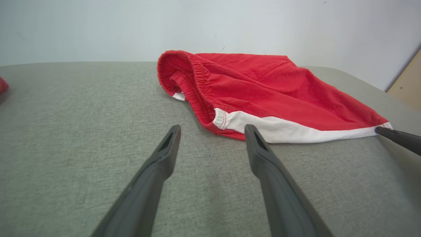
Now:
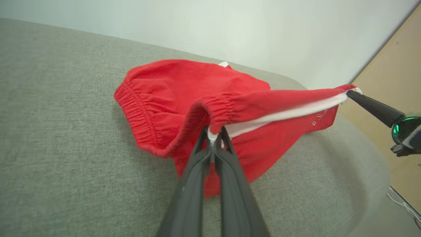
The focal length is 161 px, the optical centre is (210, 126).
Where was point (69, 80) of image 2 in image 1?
[121, 114]
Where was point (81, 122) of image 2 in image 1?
[137, 156]
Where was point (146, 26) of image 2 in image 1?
[178, 44]
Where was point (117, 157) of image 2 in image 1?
[174, 190]
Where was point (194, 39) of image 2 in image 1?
[225, 47]
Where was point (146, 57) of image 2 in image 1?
hidden
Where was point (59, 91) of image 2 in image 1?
[114, 126]
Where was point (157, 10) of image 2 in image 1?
[186, 26]
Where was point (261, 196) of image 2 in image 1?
[337, 224]
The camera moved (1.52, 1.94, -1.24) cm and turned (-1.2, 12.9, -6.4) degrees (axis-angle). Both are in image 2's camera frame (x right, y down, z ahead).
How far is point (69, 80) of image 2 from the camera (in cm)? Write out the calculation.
Same point in image 1: (121, 114)
Lens distortion: too large to triangulate
Depth by eye ≈ 17.5 cm
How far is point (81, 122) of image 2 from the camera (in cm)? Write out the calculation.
Same point in image 1: (137, 156)
Lens distortion: small
Corrected for the turn = (137, 156) rotated by (1.2, -12.9, 6.4) degrees = (84, 145)
Shift in y = 145 - 122 = 23 px
Pixels from centre = 145 - 126 = 19 px
Depth = (focal length * move down - pixels from centre * move ahead) / shift = (161 * 1.94 - 19 * (-1.24)) / 23 = (312.34 - (-23.56)) / 23 = 335.9 / 23 = 14.6 cm
